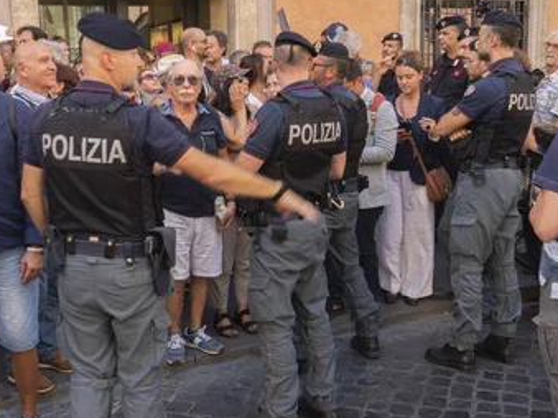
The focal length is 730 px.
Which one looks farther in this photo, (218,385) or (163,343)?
(218,385)

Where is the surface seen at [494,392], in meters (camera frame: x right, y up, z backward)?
(1.26, -1.08, -4.43)

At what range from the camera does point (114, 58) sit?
3.01m

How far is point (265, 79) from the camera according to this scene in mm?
5823

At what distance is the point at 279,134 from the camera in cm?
367

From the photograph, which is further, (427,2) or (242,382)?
(427,2)

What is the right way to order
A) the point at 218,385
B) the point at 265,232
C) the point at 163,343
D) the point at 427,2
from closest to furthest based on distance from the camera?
the point at 163,343, the point at 265,232, the point at 218,385, the point at 427,2

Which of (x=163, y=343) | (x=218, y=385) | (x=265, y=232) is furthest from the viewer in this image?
(x=218, y=385)

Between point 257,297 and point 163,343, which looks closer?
point 163,343

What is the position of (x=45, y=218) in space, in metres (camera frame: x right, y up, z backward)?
(-1.10, -0.04, -3.34)

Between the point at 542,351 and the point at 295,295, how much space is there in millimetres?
1307

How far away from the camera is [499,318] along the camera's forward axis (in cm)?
486

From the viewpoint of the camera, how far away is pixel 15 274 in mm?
3511

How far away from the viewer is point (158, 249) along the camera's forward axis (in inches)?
120

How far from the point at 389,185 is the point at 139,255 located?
3141 mm

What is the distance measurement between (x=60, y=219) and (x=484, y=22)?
3.02 metres

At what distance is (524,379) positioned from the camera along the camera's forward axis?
4611mm

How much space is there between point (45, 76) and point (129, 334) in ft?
6.17

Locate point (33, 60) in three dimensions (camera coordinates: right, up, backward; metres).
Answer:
(-1.44, 0.88, -4.15)

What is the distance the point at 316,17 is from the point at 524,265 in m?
4.99

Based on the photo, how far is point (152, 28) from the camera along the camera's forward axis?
398 inches

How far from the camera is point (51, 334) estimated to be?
4.63 metres

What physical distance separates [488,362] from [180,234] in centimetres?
216
